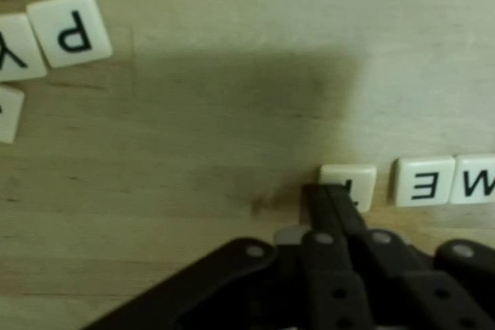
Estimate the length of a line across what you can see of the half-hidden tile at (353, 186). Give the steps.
Real size ≈ 2.0 cm
Opposite edges: (318, 179), (373, 190)
Size in pixels = √((373 − 318)² + (190 − 179)²) = 56 px
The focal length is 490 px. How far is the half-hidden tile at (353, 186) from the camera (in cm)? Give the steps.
Depth = focal length × real size ÷ size in pixels = 490 × 2.0 ÷ 56 = 17.5 cm
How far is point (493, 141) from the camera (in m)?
0.164
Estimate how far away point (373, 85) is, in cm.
15.2
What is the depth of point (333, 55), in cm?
14.6
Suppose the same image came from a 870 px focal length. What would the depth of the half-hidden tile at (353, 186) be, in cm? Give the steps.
Depth = focal length × real size ÷ size in pixels = 870 × 2.0 ÷ 56 = 31.1 cm
